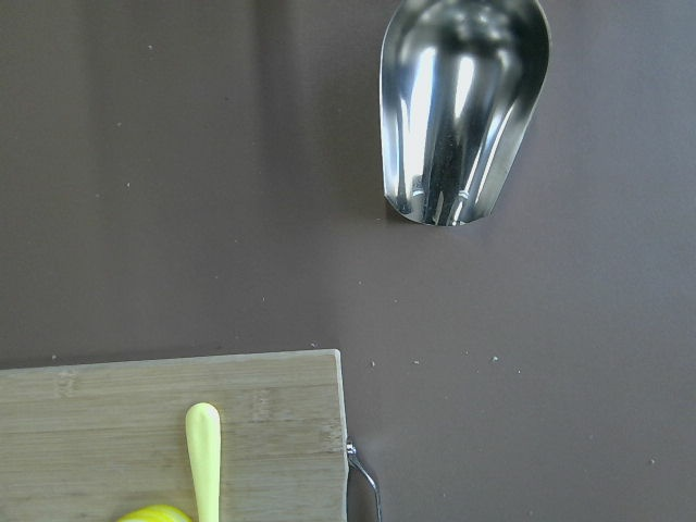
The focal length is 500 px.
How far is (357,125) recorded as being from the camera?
0.337 metres

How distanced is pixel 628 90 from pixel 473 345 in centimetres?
19.2

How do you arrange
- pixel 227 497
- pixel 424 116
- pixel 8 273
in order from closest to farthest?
1. pixel 424 116
2. pixel 227 497
3. pixel 8 273

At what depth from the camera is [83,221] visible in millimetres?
354

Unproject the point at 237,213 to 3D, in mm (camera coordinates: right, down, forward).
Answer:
(-77, -31, 345)

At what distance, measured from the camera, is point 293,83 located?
33.9 cm

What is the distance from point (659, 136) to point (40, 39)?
42.4 centimetres

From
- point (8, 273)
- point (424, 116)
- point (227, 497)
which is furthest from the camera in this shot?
point (8, 273)

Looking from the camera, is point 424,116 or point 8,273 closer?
point 424,116

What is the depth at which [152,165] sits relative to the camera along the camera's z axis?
34.9cm

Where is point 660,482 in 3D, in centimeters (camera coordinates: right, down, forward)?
(20.4, 14.6, 32.8)

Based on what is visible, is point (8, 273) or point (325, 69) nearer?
point (325, 69)

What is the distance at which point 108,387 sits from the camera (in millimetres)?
338

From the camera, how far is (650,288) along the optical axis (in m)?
0.325

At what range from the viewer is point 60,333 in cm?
35.7

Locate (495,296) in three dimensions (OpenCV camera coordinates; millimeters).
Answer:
(97, 24, 333)

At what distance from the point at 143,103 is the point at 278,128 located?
9.7 centimetres

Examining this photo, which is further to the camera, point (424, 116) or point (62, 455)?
point (62, 455)

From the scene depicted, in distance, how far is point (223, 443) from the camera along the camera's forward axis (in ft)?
1.092

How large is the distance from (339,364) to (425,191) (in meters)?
0.126

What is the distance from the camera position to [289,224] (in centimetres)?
34.2

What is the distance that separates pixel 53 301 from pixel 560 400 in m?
0.356

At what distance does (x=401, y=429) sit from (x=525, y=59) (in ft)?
0.807
